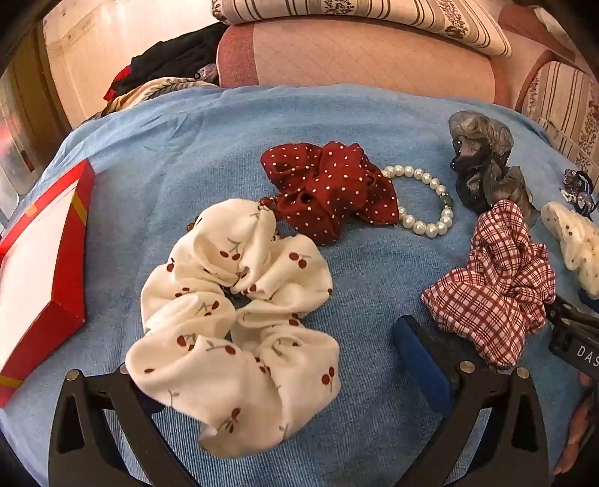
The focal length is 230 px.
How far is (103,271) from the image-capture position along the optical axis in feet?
0.407

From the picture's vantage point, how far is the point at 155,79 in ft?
1.243

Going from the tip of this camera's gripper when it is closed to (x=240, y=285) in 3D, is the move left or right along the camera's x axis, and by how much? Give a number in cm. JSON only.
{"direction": "left", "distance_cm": 2.3}

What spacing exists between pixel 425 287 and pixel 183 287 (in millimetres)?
119

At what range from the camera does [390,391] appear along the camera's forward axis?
0.081m

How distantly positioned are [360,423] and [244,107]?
32.5 centimetres

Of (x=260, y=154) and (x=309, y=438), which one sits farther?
(x=260, y=154)

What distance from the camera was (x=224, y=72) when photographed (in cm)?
39.6

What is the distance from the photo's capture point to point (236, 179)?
0.554 feet

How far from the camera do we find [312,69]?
376 mm

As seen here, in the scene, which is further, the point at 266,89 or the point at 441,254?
the point at 266,89

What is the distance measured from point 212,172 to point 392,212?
144mm

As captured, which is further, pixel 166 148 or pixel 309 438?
pixel 166 148

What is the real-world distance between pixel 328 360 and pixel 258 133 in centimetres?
21.6

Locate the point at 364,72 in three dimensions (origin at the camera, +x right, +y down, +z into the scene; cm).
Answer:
(14.4, -38.4, 37.2)

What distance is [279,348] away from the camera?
76 millimetres

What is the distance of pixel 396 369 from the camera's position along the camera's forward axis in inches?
3.45

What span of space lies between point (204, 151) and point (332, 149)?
0.148m

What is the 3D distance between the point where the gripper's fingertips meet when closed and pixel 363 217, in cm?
6.9

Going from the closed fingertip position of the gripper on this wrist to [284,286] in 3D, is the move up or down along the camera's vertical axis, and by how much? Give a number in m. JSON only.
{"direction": "up", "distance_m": 0.020}

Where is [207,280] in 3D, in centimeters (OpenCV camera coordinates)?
(-3.6, 1.2, 8.7)

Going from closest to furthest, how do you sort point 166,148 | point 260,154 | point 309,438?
point 309,438
point 260,154
point 166,148

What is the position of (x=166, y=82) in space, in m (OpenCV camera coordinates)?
(-0.314, -0.402, 0.373)

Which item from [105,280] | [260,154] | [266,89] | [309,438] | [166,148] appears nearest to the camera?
[309,438]

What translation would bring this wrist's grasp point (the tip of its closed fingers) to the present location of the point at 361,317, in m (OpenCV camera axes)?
(0.031, -0.003, -0.026)

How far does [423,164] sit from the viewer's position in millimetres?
177

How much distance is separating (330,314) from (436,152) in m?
0.196
